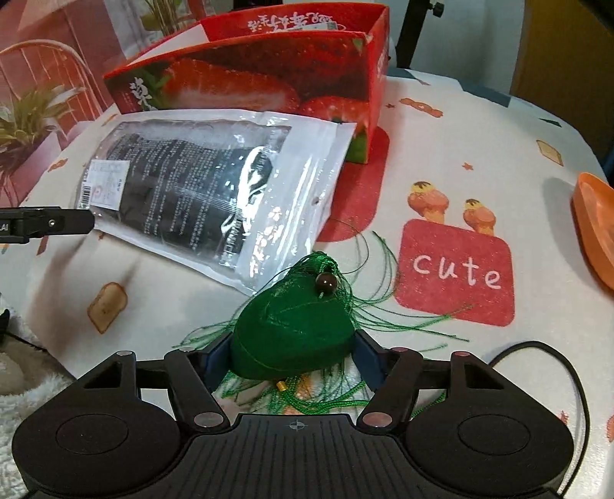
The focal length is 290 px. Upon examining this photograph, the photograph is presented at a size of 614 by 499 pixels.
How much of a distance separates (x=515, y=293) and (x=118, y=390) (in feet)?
0.779

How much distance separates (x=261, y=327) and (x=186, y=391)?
0.189 feet

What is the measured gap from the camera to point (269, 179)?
0.683 feet

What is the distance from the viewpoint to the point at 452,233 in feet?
0.661

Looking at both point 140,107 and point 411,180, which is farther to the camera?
point 140,107

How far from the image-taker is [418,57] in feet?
2.811

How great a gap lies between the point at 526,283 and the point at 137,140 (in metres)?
0.376

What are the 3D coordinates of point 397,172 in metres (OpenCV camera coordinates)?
(0.095, -0.088, 0.243)

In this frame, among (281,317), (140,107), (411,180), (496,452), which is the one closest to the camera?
(496,452)

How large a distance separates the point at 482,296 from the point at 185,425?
7.72 inches

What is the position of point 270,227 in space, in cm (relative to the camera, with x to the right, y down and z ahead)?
(-1.7, -2.9, 20.2)

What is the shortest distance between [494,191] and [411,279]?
0.453ft

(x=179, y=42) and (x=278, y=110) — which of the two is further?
(x=179, y=42)

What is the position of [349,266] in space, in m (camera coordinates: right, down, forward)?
(0.039, -0.001, 0.201)

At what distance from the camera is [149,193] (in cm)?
22.5

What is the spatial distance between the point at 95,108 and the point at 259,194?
0.606 metres

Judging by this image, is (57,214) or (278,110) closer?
(57,214)

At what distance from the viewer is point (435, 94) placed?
320mm

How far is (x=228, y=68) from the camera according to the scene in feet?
0.652

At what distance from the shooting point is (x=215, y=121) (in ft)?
0.758

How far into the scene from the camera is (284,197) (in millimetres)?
205

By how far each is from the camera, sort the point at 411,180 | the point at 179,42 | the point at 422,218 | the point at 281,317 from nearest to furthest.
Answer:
the point at 281,317, the point at 422,218, the point at 411,180, the point at 179,42

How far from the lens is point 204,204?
0.693ft
